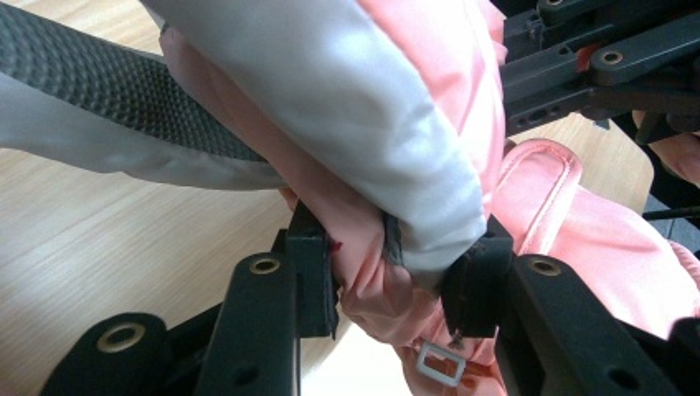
Input: Compute the depth of the surface at (x=611, y=126) in camera coordinates. Tell me briefly.
Output: The depth of the surface at (x=611, y=126) is 421 mm.
Input: Is the surface at (x=370, y=154) out past 40 mm from the camera?
Output: yes
Input: Tell me the distance between the camera and the pink glove located at (x=364, y=273). Use a full sentence.
Output: The image puts the pink glove located at (x=364, y=273) at a depth of 87 mm.
Input: Camera distance of the surface at (x=441, y=218)? Use a full sentence.
Output: The z-distance from the camera to the surface at (x=441, y=218) is 74 mm.
